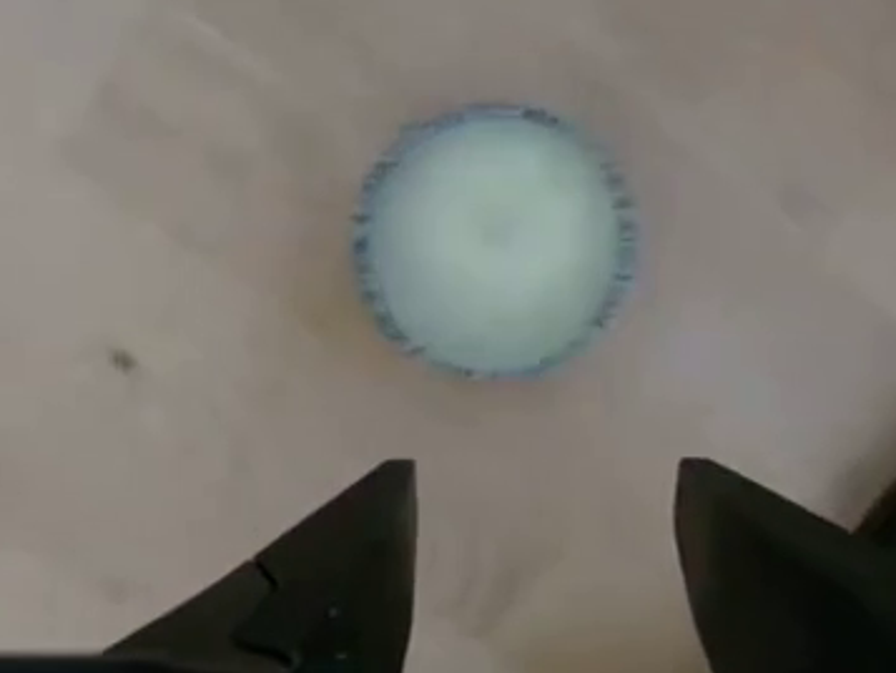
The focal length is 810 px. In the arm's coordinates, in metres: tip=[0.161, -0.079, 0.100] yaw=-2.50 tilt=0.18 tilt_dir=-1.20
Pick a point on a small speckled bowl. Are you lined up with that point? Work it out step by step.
Small speckled bowl: pixel (390, 325)
Going straight down, the gripper lands at: (496, 372)
Error right in the picture ≈ -0.024 m
Error up in the picture ≈ 0.010 m
Picture right, in the arm's axes = (cos(yaw), sin(yaw)) = (cos(-2.50), sin(-2.50)) = (-0.801, -0.598)
Picture up, in the arm's axes = (-sin(yaw), cos(yaw)) = (0.598, -0.801)
Move = error right × picture right + error up × picture up = -0.024 × (-0.801, -0.598) + 0.010 × (0.598, -0.801) = (0.025, 0.006) m
Target = tip + move = (0.161, -0.079) + (0.025, 0.006) = (0.186, -0.073) m
Distance to move = √(0.025² + 0.006²) = 0.026 m
Lined up (within 0.02 m)? 0.026 ≥ 0.02, so no
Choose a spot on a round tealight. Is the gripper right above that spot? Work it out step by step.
Round tealight: pixel (495, 229)
Going straight down, the gripper lands at: (496, 372)
Error right in the picture ≈ -0.001 m
Error up in the picture ≈ 0.031 m
Picture right, in the arm's axes = (cos(yaw), sin(yaw)) = (cos(-2.50), sin(-2.50)) = (-0.801, -0.598)
Picture up, in the arm's axes = (-sin(yaw), cos(yaw)) = (0.598, -0.801)
Move = error right × picture right + error up × picture up = -0.001 × (-0.801, -0.598) + 0.031 × (0.598, -0.801) = (0.019, -0.024) m
Target = tip + move = (0.161, -0.079) + (0.019, -0.024) = (0.180, -0.103) m
Distance to move = √(0.019² + (-0.024)²) = 0.031 m
Lined up (within 0.02 m)? 0.031 ≥ 0.02, so no
